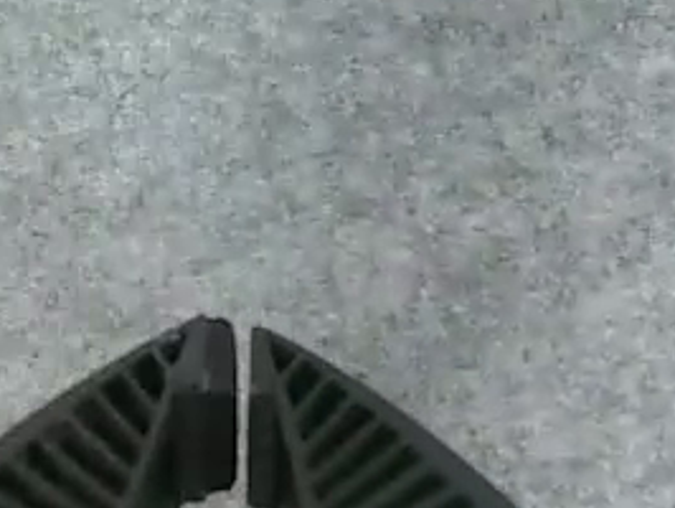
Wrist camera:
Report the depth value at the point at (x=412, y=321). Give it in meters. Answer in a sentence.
The estimated depth of the point at (x=412, y=321) from the camera is 0.269 m.
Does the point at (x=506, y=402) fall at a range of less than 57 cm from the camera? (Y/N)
Y.
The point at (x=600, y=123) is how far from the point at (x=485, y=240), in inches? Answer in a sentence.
The segment joining the point at (x=485, y=240) and the point at (x=600, y=123) has a length of 1.5 in.
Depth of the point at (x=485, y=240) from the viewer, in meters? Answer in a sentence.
The point at (x=485, y=240) is at a depth of 0.270 m.
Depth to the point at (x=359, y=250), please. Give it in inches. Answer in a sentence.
In this image, the depth of the point at (x=359, y=250) is roughly 10.5 in.
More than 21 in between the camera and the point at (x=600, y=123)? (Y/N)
N.
